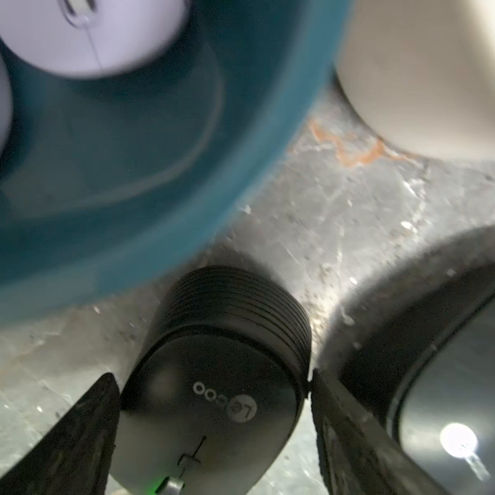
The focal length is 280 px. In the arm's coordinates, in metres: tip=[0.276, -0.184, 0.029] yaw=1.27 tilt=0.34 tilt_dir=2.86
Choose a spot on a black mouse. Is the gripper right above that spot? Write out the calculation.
Black mouse: pixel (215, 398)
Spot straight below the gripper: (217, 393)
Gap right in the picture ~ 0.000 m
Gap up in the picture ~ 0.005 m
Picture right, in the arm's axes = (cos(yaw), sin(yaw)) = (cos(1.27), sin(1.27)) = (0.296, 0.955)
Picture up, in the arm's axes = (-sin(yaw), cos(yaw)) = (-0.955, 0.296)
Move = gap right * picture right + gap up * picture up = 0.000 * (0.296, 0.955) + 0.005 * (-0.955, 0.296) = (-0.005, 0.001) m
Goal = tip + move = (0.276, -0.184) + (-0.005, 0.001) = (0.271, -0.183) m
Distance to move = sqrt((-0.005)**2 + 0.001**2) = 0.005 m
Lined up (within 0.02 m)? 0.005 < 0.02, so yes
